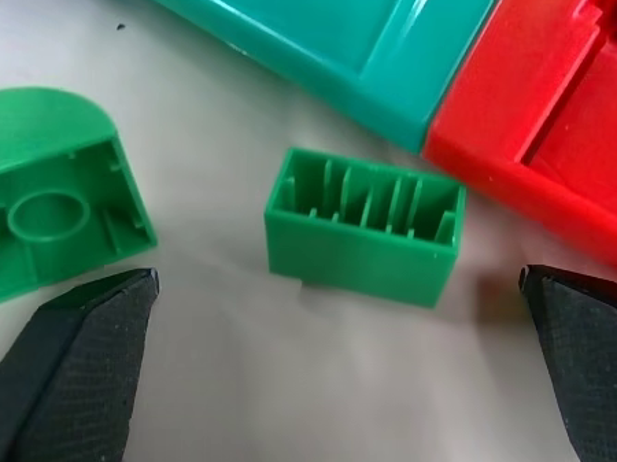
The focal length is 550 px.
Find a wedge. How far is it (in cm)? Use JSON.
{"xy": [2, 207], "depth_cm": 8.8}
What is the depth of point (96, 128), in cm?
8.4
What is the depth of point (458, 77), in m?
0.083
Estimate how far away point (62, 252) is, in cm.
9.9
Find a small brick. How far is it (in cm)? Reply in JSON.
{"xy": [365, 226], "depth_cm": 9.2}
